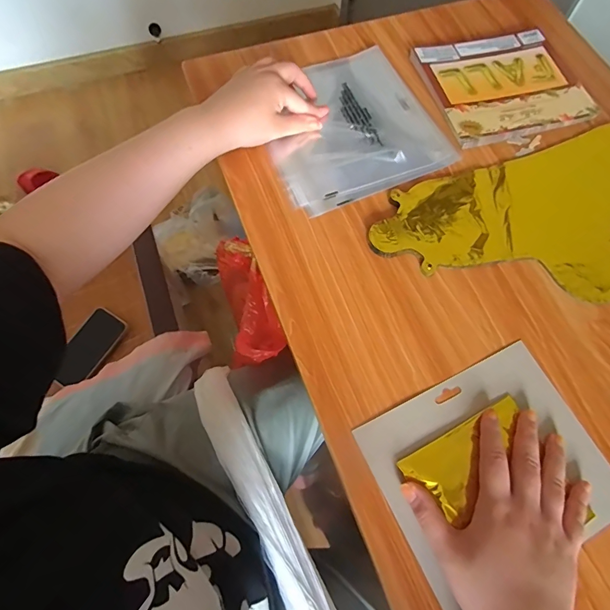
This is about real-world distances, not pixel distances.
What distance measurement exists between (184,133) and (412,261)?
0.269 meters

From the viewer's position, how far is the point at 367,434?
1.102 feet

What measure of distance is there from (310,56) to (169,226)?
0.792 metres

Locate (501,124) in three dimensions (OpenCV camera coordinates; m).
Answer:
(0.241, -0.220, 0.463)

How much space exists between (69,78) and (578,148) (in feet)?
5.784

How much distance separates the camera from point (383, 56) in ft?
1.669

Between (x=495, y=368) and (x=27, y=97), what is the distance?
6.207 feet

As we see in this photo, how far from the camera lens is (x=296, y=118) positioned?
44.5 cm

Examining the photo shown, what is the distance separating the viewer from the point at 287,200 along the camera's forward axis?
1.415ft

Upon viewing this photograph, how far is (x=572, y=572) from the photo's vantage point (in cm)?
26.8

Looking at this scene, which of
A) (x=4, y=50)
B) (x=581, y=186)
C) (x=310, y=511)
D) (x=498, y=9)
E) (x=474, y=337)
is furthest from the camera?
(x=4, y=50)

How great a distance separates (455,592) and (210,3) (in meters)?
2.033

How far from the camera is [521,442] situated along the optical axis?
0.319 m

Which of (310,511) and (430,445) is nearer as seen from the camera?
(430,445)

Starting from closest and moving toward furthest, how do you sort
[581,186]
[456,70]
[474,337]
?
1. [474,337]
2. [581,186]
3. [456,70]

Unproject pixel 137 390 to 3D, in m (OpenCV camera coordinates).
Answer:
(-0.266, 0.136, 0.619)

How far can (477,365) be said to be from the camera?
0.362 m

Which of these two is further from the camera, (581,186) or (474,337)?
(581,186)

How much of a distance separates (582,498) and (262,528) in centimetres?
34.2

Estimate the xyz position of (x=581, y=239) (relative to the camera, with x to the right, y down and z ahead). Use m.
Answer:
(0.312, -0.074, 0.420)

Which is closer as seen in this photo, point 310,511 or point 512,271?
point 512,271

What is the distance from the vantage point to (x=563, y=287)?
396 mm

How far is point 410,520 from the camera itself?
0.303 m
